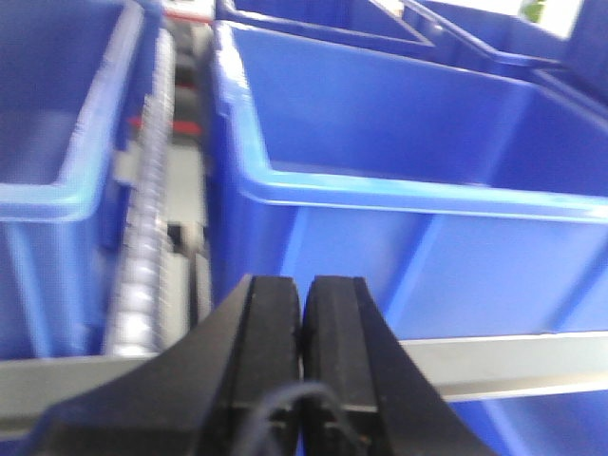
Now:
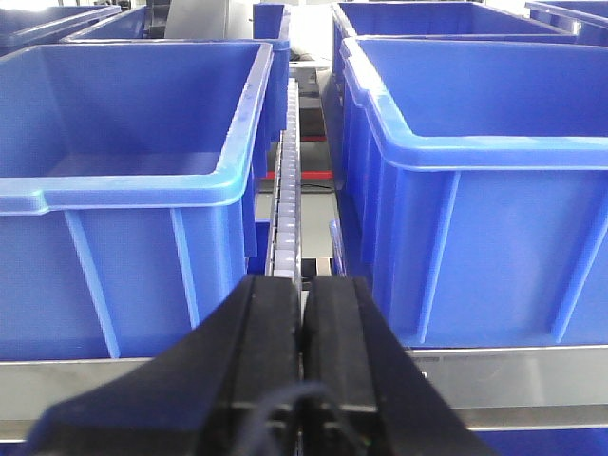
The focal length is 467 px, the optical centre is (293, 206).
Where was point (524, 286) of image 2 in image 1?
hidden
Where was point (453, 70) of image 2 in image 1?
[321, 71]
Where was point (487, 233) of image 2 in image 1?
[325, 254]
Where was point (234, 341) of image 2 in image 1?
on the gripper
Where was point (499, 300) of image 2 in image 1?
hidden
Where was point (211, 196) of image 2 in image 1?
[56, 212]
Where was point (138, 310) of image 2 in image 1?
out of view
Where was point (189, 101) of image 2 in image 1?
[41, 54]
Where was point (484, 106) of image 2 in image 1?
[345, 108]
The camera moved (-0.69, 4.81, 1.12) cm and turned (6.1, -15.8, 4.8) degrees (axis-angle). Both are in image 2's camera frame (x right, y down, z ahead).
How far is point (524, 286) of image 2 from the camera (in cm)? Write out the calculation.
In image 1: hidden, so can't triangulate
Estimated depth: about 33.7 cm
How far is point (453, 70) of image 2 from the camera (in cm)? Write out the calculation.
In image 1: (321, 71)
Lens distortion: small
With the camera's turn undone = (321, 71) rotated by (-6.1, 15.8, -4.8) degrees = (443, 111)
Shift in y = 111 - 70 = 41 px
Pixels from centre = 111 - 206 = -95 px
Depth = (focal length * move down - pixels from centre * move ahead) / shift = (467 * 4.81 - (-95) * 1.12) / 41 = (2246.27 - (-106.4)) / 41 = 2352.67 / 41 = 57.4 cm
